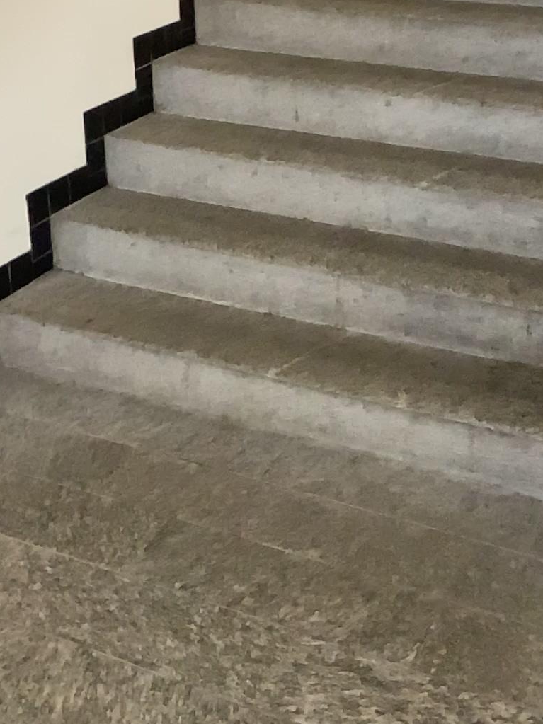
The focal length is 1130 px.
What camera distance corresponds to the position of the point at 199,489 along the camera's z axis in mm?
2580

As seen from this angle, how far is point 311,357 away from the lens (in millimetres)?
2810

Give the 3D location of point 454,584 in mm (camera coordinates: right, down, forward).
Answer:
(360, 435, 2293)

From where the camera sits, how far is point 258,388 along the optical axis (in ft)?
9.06

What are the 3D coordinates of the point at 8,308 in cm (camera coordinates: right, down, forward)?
(-71, -14, 306)

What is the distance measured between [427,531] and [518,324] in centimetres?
60

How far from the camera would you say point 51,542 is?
241 cm

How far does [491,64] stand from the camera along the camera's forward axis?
332 centimetres

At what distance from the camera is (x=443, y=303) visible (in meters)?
2.83

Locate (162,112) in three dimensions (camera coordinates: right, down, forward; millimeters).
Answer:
(-343, -781, 3497)

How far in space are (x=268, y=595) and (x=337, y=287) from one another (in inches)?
36.5

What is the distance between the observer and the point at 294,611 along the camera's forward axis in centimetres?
223

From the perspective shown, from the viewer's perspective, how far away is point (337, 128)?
3.25m

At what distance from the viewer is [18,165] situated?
307 cm
